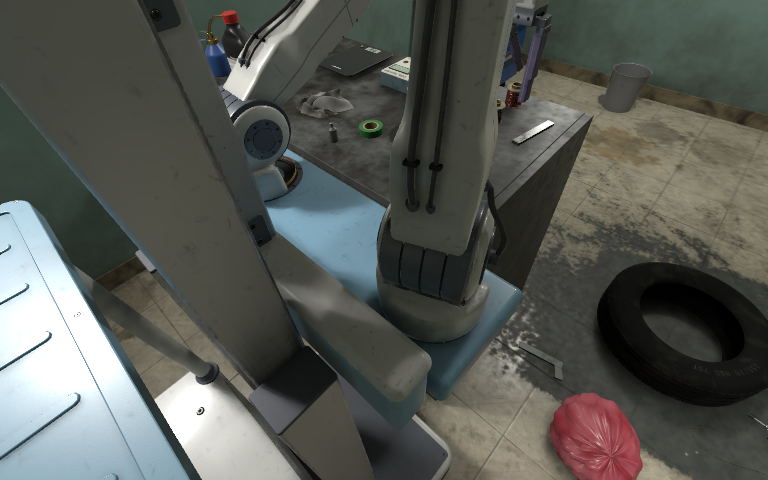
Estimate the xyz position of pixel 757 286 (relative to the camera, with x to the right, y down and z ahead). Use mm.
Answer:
(1665, 207, 1614)

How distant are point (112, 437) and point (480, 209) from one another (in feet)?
1.12

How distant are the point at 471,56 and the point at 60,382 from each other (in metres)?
0.40

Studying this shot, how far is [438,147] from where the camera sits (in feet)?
0.87

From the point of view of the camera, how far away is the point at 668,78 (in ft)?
8.48

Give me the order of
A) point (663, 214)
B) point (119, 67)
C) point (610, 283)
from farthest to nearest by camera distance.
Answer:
point (663, 214)
point (610, 283)
point (119, 67)

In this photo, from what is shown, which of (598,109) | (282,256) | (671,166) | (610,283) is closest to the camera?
(282,256)

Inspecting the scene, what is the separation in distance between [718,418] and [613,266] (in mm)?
681

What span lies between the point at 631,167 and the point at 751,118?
100.9 cm

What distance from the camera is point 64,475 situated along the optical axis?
24.7 centimetres

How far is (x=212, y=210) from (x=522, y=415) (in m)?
1.40

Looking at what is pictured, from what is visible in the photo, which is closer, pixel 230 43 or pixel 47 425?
pixel 47 425

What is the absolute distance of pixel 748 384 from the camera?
118.6 centimetres

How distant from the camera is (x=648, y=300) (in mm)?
1595

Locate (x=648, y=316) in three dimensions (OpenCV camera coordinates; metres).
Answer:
(1.128, 0.326, 1.544)

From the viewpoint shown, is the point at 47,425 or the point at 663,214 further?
the point at 663,214

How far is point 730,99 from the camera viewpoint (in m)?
2.42

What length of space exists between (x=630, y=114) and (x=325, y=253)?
9.667ft

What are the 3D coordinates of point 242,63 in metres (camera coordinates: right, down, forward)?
(-0.203, -0.253, 0.518)

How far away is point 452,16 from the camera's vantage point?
22.8cm

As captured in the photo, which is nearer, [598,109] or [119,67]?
[119,67]

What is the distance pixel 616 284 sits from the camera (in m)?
1.47

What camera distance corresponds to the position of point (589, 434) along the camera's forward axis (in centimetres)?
115.1
